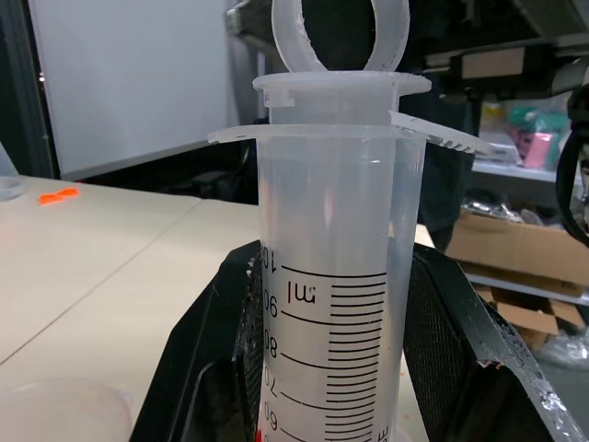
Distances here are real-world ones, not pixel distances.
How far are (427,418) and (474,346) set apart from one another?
0.025 meters

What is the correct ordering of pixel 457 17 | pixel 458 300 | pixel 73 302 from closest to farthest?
pixel 458 300 → pixel 457 17 → pixel 73 302

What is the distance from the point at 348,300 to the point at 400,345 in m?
0.023

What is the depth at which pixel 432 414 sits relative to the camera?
0.237 ft

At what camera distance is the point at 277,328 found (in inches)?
3.35

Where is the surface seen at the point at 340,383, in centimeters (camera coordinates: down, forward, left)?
(3.6, 8.2, -1.1)

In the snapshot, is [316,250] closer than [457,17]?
Yes

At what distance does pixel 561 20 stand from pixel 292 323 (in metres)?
0.101

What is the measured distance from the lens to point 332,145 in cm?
7.3

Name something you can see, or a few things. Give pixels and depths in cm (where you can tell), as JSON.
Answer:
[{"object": "barrel", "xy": [337, 276], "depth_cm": 7.7}, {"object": "colourless see-through cup", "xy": [56, 410]}]

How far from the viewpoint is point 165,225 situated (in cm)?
55.3

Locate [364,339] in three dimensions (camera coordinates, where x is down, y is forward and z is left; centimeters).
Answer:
(2.6, 8.0, -1.6)

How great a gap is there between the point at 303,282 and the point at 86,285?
38.9cm

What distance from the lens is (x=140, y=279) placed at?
40.9 cm

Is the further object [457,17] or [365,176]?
[457,17]

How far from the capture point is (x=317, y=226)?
76mm

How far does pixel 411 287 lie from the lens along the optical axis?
0.284 ft

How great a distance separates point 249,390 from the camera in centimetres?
6.7
